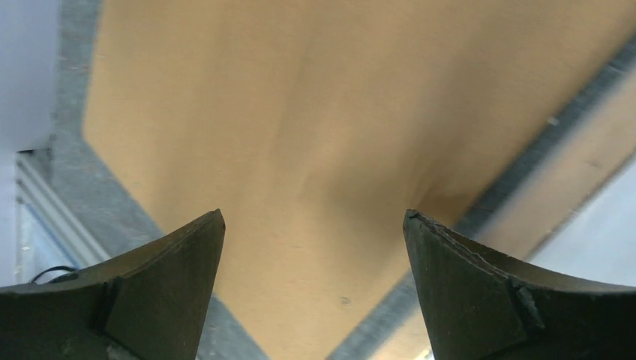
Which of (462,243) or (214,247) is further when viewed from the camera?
(214,247)

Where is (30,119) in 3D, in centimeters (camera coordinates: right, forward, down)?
(-36.2, 40.7, -7.8)

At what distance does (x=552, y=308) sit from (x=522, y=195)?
9.4cm

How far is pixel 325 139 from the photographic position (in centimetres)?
18.1

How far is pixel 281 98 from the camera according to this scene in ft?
0.626

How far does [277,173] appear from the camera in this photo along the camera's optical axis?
20.2cm

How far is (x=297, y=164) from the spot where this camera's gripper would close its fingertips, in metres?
0.052

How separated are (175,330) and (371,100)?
0.422 ft

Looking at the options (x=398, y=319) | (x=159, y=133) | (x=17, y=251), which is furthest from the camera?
(x=17, y=251)

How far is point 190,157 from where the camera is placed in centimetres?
24.3

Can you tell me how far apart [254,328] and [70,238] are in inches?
11.27

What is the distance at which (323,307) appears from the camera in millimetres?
203

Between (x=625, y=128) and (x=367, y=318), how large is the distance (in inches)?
5.75

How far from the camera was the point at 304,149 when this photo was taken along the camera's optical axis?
18.9cm

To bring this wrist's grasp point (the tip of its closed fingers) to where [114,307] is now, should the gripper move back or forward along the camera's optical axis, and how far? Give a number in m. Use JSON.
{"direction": "back", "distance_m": 0.080}

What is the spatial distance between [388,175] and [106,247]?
0.321 m

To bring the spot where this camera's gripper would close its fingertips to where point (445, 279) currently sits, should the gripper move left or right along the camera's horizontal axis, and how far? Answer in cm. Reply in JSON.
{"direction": "right", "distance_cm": 4.3}

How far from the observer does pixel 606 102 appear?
11.7 centimetres

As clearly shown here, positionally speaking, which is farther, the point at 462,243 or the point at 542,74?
the point at 542,74

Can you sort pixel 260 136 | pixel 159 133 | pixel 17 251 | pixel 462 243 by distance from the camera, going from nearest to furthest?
pixel 462 243
pixel 260 136
pixel 159 133
pixel 17 251

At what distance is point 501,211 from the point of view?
14.1 cm

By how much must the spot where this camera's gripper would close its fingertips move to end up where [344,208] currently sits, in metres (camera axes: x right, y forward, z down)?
(0.017, 0.033, -0.002)

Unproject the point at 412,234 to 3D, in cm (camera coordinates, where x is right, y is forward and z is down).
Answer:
(4.1, 13.6, 2.2)

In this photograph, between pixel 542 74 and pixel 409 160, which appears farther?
pixel 409 160

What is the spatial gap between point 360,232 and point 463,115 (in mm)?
79

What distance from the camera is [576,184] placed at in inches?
4.96

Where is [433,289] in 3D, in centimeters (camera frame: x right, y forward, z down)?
(4.1, 11.3, 3.8)
